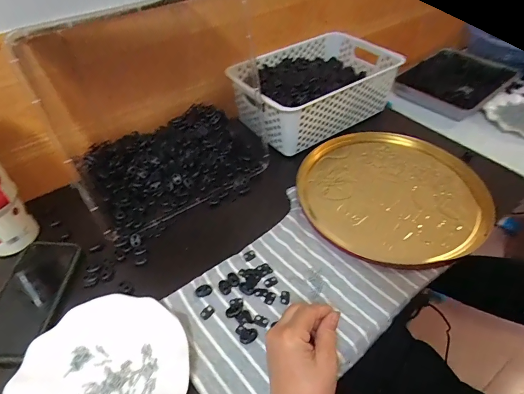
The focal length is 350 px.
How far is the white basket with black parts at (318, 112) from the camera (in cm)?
69.0
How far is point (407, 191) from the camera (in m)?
0.56
